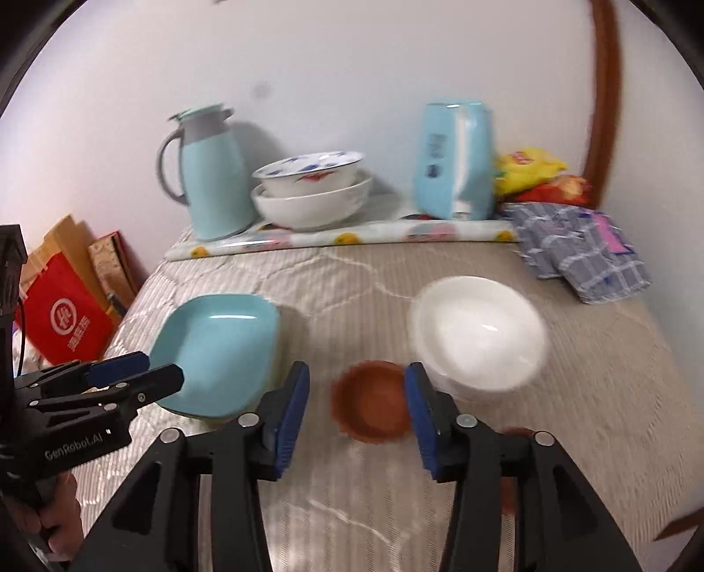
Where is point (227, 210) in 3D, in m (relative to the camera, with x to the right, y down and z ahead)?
(-0.224, -0.154, 0.410)

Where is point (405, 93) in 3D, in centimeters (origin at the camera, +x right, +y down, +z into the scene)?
(8.8, -38.1, 38.8)

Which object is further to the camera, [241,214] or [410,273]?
[241,214]

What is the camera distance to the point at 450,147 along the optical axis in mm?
342

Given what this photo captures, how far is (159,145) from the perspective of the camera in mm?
400

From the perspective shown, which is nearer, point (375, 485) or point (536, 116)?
point (375, 485)

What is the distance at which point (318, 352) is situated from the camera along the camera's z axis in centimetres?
27.0

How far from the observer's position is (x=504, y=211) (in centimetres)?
41.2

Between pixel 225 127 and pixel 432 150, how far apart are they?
343 millimetres

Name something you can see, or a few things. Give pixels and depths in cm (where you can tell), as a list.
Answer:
- small brown bowl [372, 405]: 22.1 cm
- white bowl [480, 335]: 24.9 cm
- red bag [66, 317]
- light blue square plate [220, 348]: 26.3 cm

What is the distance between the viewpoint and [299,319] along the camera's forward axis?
0.302m

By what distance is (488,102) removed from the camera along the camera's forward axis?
1.266 ft

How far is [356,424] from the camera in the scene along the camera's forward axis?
201 mm

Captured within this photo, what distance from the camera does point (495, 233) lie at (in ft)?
1.228

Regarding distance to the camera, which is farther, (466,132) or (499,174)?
(499,174)

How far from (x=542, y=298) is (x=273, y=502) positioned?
383mm

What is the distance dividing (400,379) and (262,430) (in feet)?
0.539

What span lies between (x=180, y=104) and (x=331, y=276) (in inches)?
19.19
